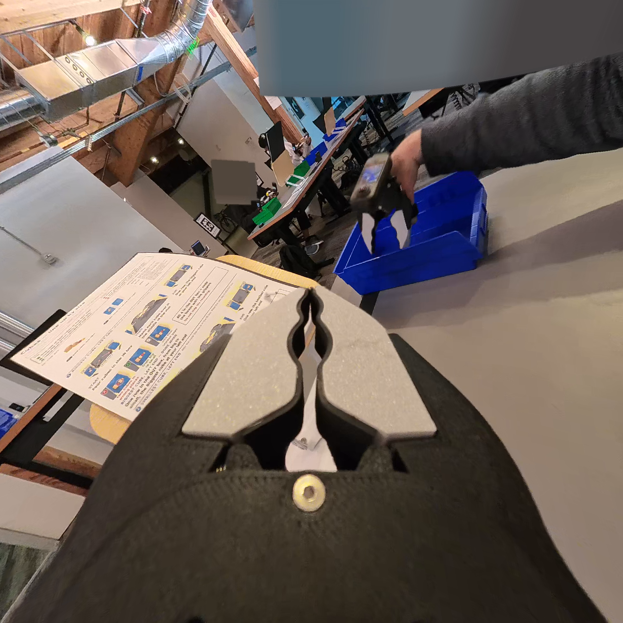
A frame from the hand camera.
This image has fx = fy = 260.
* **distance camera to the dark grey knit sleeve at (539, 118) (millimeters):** 337
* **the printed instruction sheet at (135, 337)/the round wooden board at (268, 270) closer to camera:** printed instruction sheet
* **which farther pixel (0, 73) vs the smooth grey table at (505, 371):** pixel (0, 73)
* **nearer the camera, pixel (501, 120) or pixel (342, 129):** pixel (501, 120)
